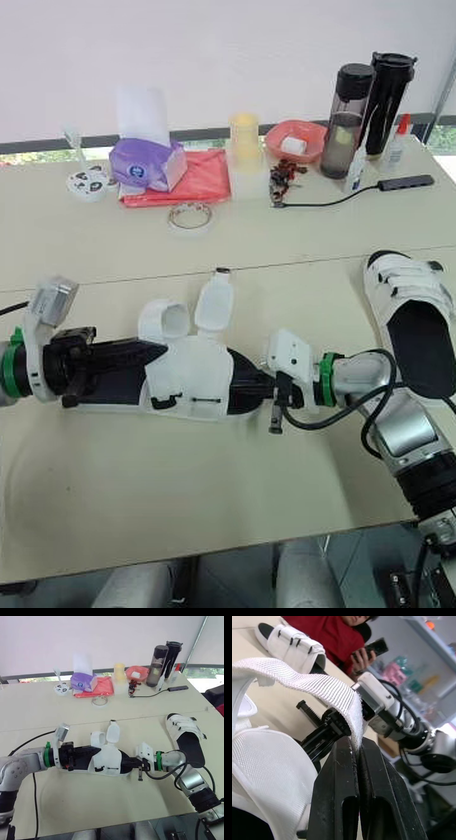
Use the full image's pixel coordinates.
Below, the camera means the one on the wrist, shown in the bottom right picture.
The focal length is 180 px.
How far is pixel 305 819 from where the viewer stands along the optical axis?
123 mm

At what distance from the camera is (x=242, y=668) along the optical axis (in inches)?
2.85

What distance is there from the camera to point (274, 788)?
118 millimetres

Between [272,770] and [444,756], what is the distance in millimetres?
323

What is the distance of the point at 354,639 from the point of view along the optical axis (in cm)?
100.9

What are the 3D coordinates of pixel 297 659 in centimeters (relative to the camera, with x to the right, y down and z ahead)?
(-9.2, -13.7, 36.0)

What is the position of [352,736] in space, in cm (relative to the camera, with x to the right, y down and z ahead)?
(0.4, 0.4, 8.2)

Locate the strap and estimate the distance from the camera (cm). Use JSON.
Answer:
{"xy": [307, 682], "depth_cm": 8.1}

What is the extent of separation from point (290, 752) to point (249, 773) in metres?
0.049

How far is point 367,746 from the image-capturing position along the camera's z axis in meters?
0.081

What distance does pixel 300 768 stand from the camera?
156 millimetres

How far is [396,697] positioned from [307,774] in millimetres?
181

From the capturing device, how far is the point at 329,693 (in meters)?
0.080

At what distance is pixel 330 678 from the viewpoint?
0.290 feet

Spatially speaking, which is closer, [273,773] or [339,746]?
[339,746]

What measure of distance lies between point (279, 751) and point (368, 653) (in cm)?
79.7

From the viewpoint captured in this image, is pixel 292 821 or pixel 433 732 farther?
pixel 433 732

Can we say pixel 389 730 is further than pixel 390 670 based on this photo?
No
